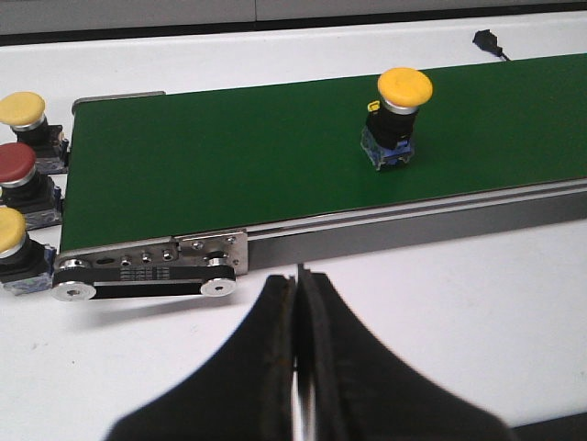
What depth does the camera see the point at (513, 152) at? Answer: It's about 385 millimetres away.
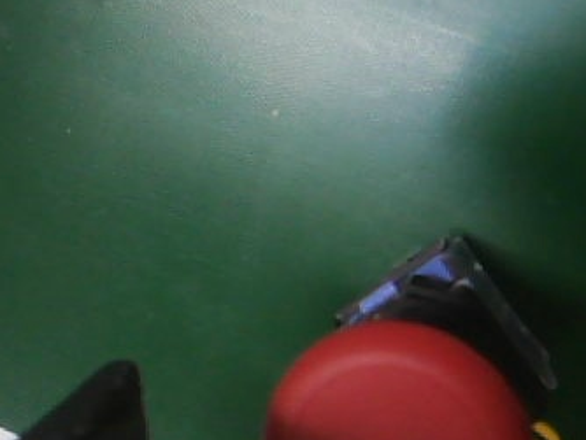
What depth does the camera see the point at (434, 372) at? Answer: It's about 116 millimetres away.
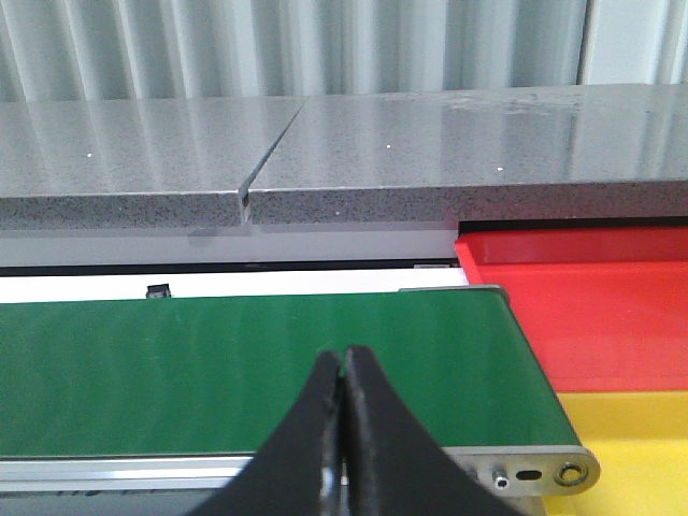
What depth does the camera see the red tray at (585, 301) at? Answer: It's about 490 millimetres away.
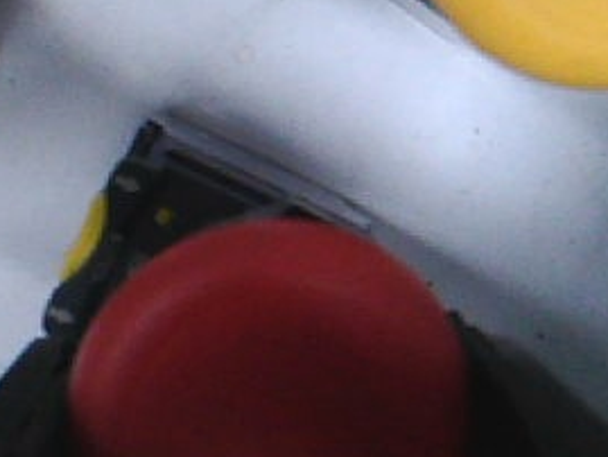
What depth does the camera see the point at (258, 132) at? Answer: It's about 175 millimetres away.
